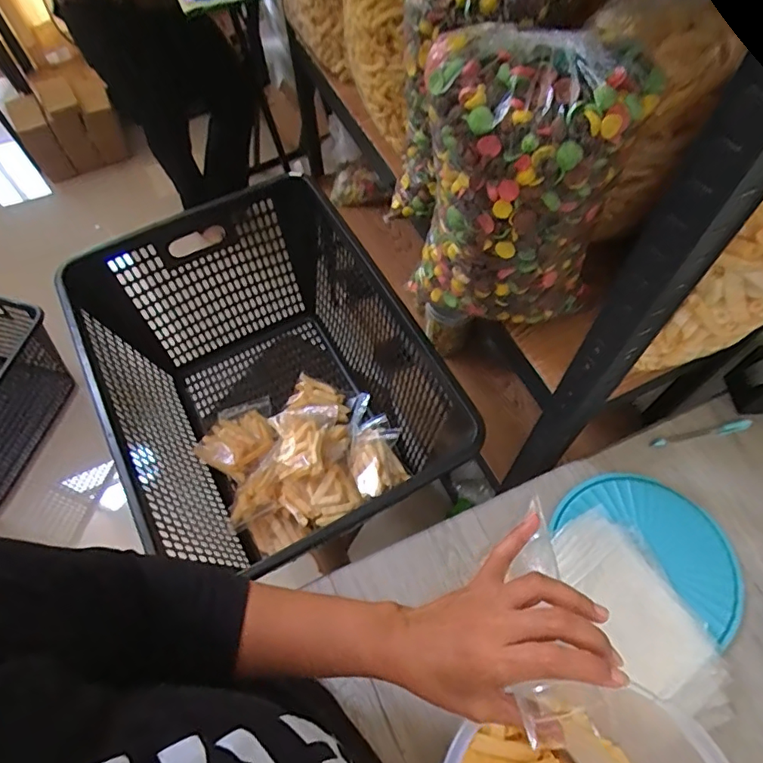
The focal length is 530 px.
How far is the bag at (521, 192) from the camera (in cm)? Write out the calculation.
Opposite edges: (532, 30), (532, 324)
True size ≈ 29.8 cm
Apparent size = 324 − 30 = 294 px
Distance from the camera = focal length × true size / apparent size = 530 × 29.8 / 294 = 53.7 cm
